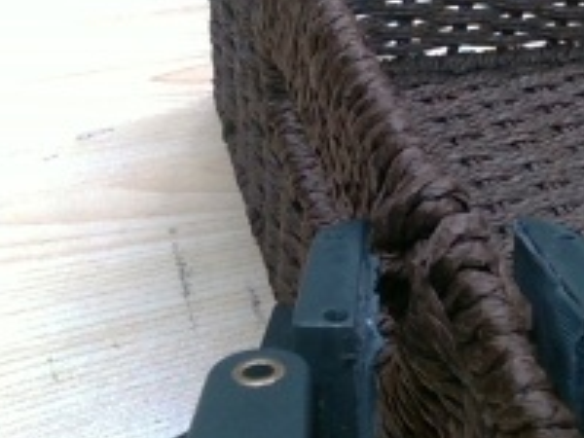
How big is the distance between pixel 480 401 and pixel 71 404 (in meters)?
0.150

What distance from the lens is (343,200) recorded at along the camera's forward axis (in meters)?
0.116

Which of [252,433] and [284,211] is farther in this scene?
[284,211]

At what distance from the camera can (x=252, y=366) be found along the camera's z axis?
2.80 inches

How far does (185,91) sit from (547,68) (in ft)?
0.521

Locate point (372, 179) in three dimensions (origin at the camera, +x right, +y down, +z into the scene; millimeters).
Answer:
(12, -6, 93)

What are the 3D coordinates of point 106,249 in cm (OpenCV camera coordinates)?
(-6.2, 1.1, 22.6)

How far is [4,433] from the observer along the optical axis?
0.614 feet

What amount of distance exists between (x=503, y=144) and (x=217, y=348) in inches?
5.24

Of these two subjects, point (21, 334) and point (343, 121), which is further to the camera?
point (21, 334)

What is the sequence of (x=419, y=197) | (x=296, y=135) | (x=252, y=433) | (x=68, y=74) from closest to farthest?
(x=252, y=433) → (x=419, y=197) → (x=296, y=135) → (x=68, y=74)

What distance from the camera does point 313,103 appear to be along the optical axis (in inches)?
4.87

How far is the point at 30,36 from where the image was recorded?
0.964ft

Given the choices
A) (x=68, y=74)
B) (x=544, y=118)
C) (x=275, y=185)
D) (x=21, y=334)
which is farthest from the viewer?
(x=68, y=74)

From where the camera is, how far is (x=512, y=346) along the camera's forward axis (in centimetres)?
7.3

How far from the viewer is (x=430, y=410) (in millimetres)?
89

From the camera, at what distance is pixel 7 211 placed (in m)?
0.235

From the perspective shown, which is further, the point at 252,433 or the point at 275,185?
the point at 275,185

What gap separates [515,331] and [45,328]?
0.557 feet

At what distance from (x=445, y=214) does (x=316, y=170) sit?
0.062 m

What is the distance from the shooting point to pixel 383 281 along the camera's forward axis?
9.4cm

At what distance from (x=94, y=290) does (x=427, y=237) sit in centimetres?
15.8

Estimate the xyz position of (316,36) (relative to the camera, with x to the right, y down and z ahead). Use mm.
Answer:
(5, -32, 112)
